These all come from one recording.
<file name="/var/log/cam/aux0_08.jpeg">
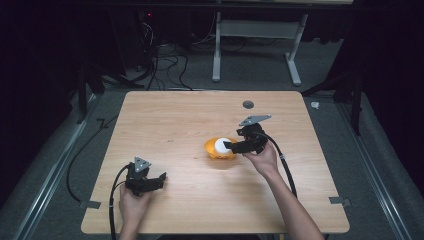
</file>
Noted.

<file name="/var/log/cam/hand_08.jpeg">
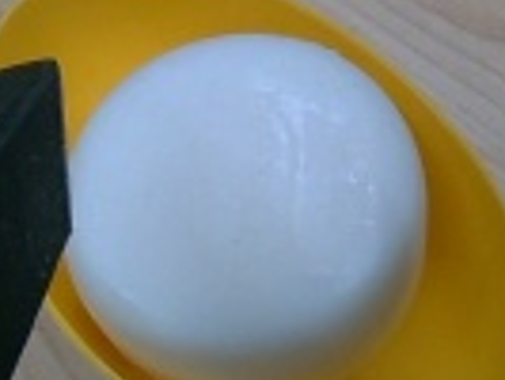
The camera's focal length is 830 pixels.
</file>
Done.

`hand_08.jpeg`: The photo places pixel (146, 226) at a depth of 140 millimetres.
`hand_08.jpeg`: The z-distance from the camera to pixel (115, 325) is 140 millimetres.
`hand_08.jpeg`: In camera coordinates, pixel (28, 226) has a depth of 88 millimetres.
